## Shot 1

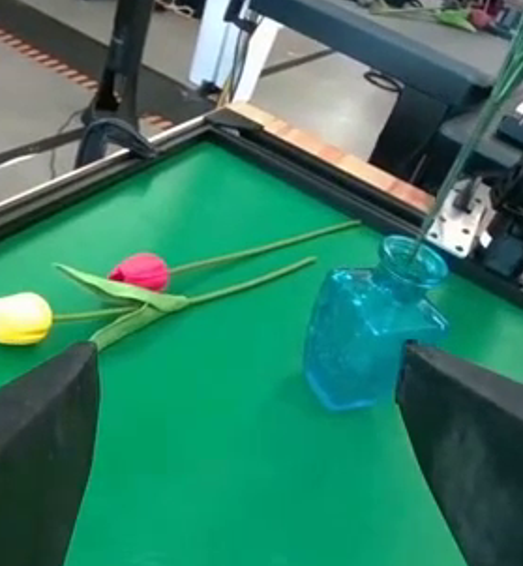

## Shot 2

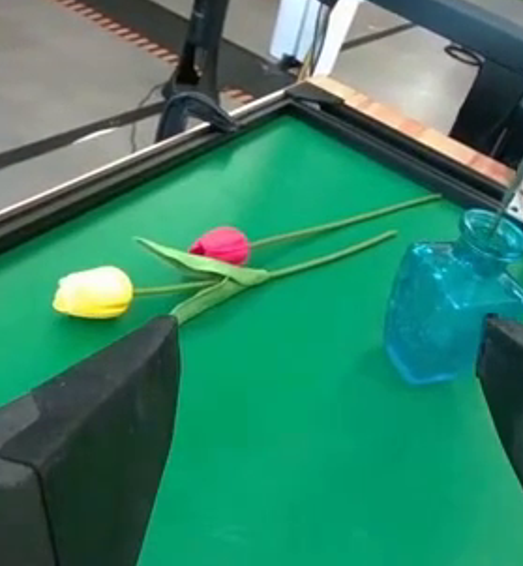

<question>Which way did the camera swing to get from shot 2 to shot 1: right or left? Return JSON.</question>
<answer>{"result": "right"}</answer>
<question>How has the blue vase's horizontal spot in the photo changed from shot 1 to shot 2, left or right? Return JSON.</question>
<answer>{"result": "right"}</answer>
